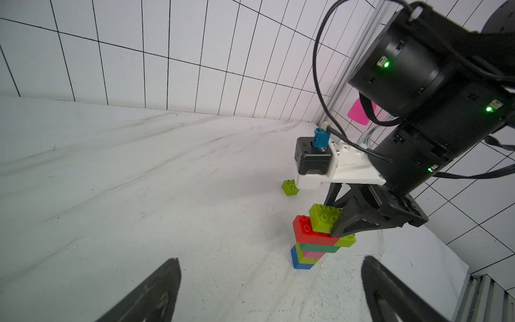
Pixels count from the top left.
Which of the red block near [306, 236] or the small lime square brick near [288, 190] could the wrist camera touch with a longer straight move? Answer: the small lime square brick
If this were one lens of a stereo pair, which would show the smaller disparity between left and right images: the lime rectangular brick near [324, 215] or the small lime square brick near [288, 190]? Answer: the small lime square brick
